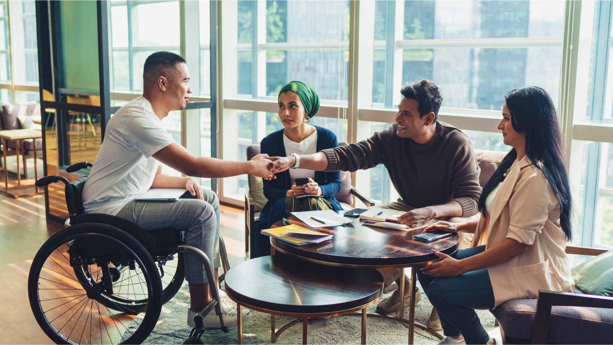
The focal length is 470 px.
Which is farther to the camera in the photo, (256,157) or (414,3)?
(414,3)

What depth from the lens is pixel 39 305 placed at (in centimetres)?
194

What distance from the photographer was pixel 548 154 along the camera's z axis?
1.64 m

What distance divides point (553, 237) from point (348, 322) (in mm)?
1110

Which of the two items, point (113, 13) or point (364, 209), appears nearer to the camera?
point (364, 209)

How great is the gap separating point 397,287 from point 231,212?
227 centimetres

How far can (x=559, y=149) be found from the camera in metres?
1.68

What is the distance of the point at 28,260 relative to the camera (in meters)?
3.22

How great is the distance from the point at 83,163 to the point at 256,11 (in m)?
2.68

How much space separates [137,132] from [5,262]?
192 centimetres

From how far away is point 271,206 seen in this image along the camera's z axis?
2.68 metres

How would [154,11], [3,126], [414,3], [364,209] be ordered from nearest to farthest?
[364,209] < [414,3] < [154,11] < [3,126]

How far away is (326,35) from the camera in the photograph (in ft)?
12.9

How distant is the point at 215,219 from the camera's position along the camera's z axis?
7.15 ft

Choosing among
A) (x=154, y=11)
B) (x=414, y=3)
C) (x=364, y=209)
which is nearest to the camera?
(x=364, y=209)

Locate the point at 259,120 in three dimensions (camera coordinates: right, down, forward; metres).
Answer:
(-0.46, -0.51, 4.60)

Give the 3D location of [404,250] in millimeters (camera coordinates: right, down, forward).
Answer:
(367, 293, 1752)

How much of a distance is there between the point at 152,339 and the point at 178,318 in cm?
23

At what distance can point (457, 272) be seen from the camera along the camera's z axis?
5.62 feet

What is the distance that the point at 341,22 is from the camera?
379cm

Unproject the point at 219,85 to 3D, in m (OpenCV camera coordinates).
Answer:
(-0.87, -0.86, 4.65)

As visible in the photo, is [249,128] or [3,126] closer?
[249,128]

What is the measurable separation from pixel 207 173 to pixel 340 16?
7.27 ft
